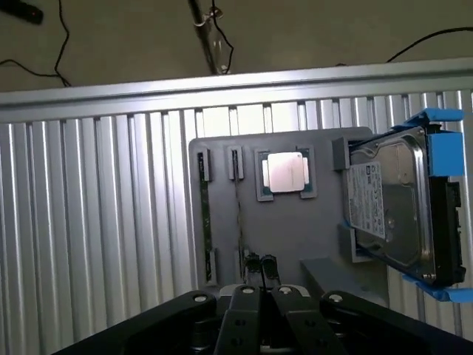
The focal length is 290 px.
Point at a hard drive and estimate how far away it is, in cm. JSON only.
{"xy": [403, 214], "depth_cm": 19.9}
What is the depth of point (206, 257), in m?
0.30
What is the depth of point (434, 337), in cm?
7.7
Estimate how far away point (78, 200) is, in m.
0.34
